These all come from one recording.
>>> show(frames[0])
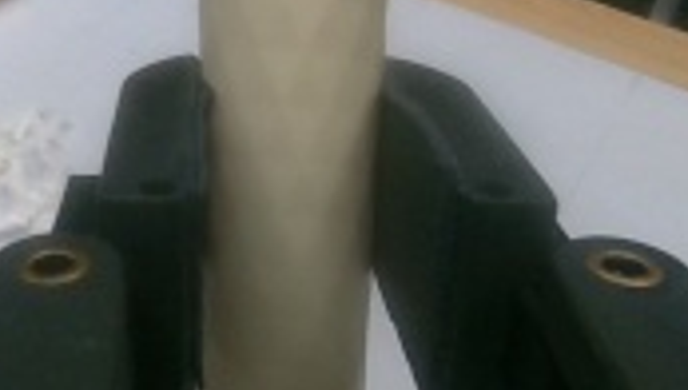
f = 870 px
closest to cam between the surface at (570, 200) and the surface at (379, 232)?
The surface at (379, 232)
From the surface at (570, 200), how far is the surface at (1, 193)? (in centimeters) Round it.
23 centimetres
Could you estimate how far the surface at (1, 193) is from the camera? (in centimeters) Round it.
33 centimetres
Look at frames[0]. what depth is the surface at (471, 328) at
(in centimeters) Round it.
8 centimetres
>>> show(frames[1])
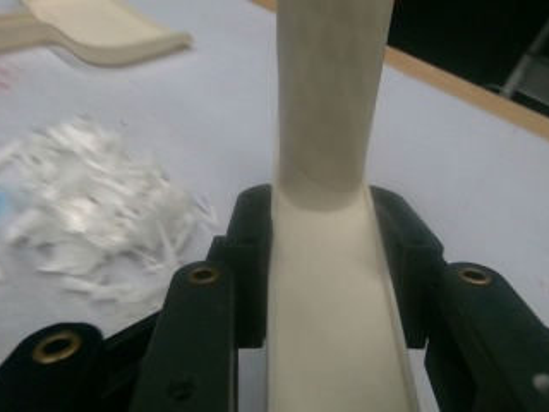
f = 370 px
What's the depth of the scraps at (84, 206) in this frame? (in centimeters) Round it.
22 centimetres
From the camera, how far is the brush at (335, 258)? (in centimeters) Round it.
9 centimetres
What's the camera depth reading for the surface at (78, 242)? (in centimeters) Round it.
20 centimetres
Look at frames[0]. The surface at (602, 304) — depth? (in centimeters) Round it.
7 centimetres
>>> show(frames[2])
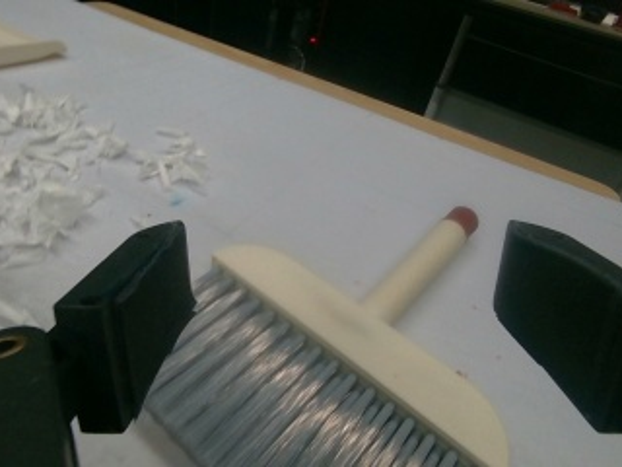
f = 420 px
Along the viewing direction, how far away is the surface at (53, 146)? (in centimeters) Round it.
30 centimetres
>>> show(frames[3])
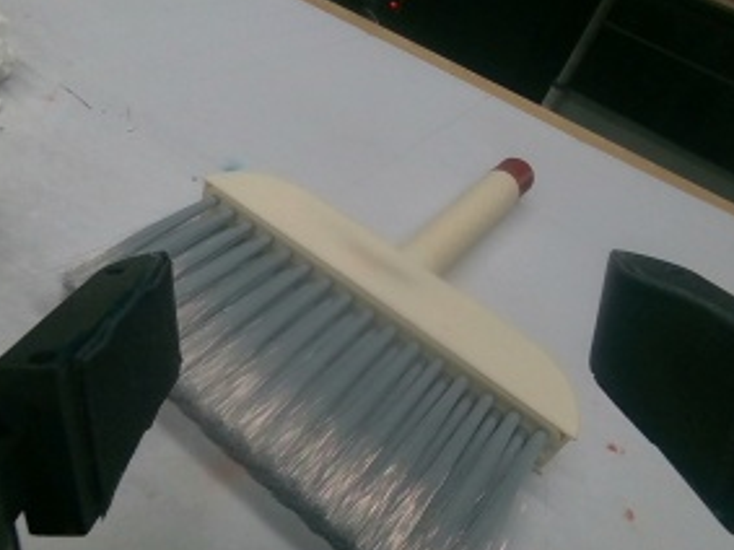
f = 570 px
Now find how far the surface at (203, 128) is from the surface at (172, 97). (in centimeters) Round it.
3 centimetres
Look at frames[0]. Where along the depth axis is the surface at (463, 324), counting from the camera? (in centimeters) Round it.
8 centimetres
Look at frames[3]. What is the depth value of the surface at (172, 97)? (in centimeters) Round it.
30 centimetres
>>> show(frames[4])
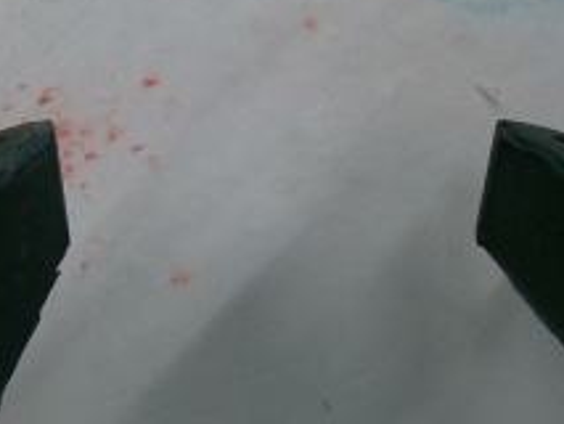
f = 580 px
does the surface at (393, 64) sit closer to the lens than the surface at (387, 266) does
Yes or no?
No
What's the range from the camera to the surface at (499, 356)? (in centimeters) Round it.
11 centimetres
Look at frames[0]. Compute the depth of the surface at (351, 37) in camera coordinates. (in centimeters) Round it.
9 centimetres
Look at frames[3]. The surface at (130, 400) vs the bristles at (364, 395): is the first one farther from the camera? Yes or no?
No
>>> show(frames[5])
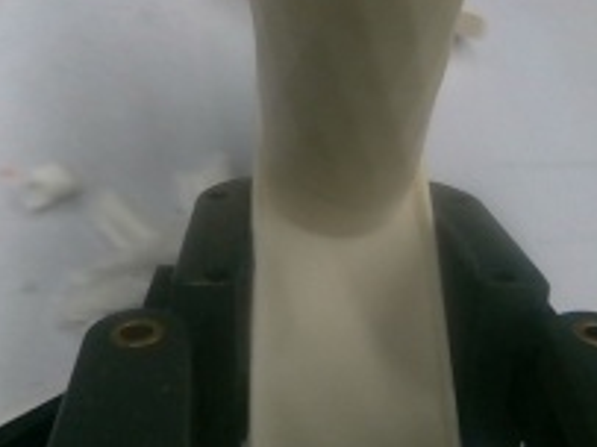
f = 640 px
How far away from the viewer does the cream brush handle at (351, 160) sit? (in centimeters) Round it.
9 centimetres
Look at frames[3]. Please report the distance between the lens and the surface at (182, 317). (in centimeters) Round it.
18 centimetres
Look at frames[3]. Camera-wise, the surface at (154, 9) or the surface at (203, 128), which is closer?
The surface at (203, 128)
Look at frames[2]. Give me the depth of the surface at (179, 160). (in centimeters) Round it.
32 centimetres
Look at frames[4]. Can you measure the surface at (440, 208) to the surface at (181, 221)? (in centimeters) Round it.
6 centimetres
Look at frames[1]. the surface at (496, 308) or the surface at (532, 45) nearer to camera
The surface at (496, 308)
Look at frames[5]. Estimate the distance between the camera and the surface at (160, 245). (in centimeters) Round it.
16 centimetres
